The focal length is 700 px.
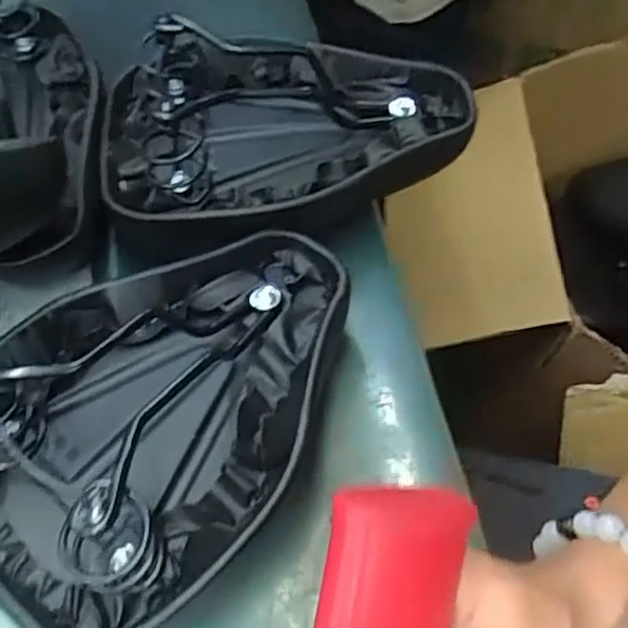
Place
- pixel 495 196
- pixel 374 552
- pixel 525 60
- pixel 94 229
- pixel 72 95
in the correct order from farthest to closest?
pixel 525 60 → pixel 495 196 → pixel 72 95 → pixel 94 229 → pixel 374 552

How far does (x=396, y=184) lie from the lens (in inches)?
19.72

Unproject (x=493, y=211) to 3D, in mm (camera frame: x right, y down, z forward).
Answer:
(223, -128, 897)

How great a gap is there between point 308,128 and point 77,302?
216 millimetres

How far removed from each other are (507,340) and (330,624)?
1.804ft

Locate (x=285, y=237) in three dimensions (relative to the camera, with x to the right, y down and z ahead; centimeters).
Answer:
(-1.9, -4.9, 45.3)

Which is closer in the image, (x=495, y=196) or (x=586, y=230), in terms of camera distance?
(x=495, y=196)

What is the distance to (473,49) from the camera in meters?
1.228

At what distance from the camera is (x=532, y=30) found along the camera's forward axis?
52.80 inches

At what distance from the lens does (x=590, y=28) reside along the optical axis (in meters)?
1.417

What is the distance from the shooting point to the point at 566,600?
0.282m

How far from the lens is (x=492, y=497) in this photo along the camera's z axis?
2.119 ft

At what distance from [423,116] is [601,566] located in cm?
33.2

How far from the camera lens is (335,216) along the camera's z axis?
0.493 metres

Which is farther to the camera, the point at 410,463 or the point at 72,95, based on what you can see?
the point at 72,95

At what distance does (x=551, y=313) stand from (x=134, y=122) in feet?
2.064

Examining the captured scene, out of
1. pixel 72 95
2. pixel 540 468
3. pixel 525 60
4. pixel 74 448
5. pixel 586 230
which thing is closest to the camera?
pixel 74 448

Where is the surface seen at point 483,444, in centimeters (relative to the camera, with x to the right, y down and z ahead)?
(18.4, 14.3, 77.5)

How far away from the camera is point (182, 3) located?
1040mm

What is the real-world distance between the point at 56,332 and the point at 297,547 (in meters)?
0.191

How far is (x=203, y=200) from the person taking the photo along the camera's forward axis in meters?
0.471

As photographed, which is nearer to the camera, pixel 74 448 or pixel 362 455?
pixel 74 448

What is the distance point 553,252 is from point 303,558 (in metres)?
0.646
